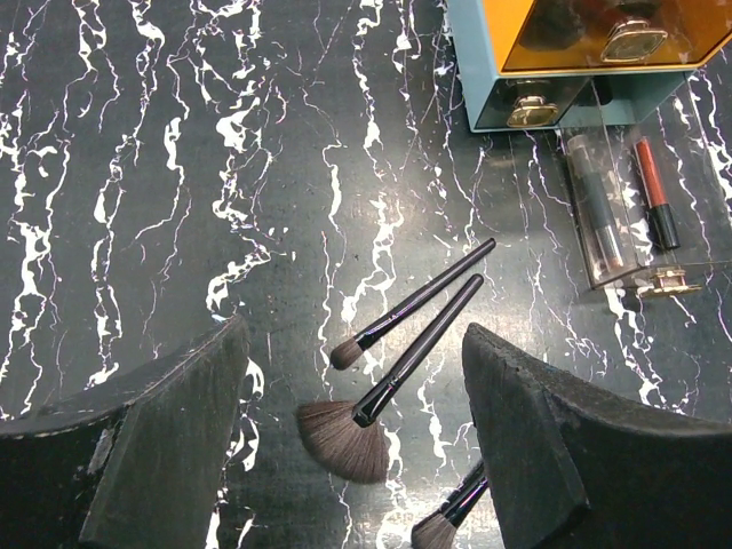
**Question:** Report the depth value at the spot at (189,127).
**Answer:** About 15.7 inches from the camera.

**Question:** Report the depth value at the spot at (402,276).
**Answer:** About 14.4 inches from the camera.

**Question:** Report the depth value at the spot at (105,203).
**Answer:** About 14.8 inches from the camera.

**Question:** Report the depth value at the spot at (130,365).
**Answer:** About 13.3 inches from the camera.

